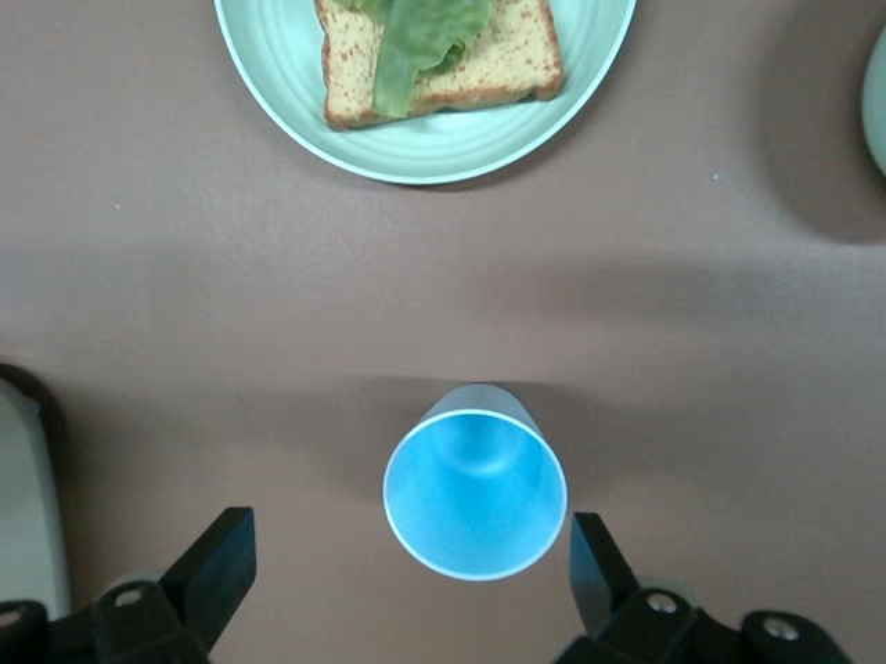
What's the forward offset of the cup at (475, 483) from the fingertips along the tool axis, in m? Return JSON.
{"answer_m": 0.135}

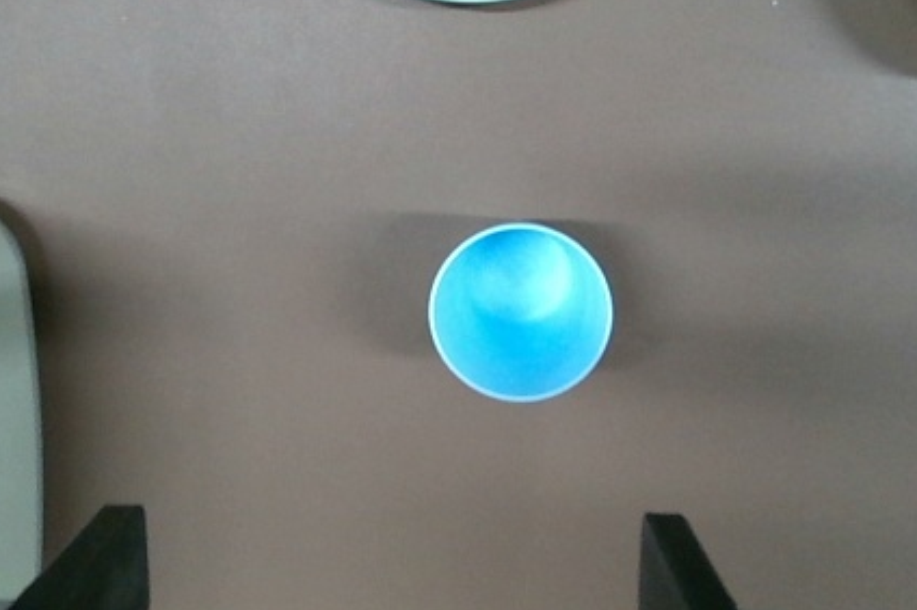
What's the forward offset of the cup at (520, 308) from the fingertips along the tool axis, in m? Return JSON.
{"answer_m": 0.273}

